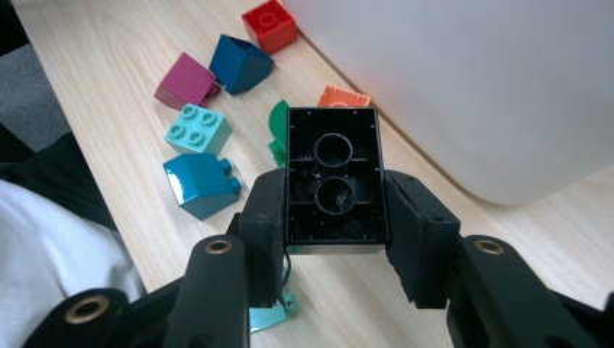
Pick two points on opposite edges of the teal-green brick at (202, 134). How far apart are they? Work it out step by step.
True size: about 3.5 cm
Opposite edges: (177, 119), (221, 146)
Apparent size = sqrt((221 - 177)^2 + (146 - 119)^2) = 52 px
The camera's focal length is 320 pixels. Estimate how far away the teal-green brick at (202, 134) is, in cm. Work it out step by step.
Distance from the camera = focal length * true size / apparent size = 320 * 3.5 / 52 = 21.5 cm
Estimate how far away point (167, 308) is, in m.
0.065
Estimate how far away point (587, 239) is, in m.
0.178
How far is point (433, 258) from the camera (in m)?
0.073
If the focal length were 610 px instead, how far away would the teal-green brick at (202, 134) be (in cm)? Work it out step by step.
Distance from the camera = focal length * true size / apparent size = 610 * 3.5 / 52 = 41.1 cm
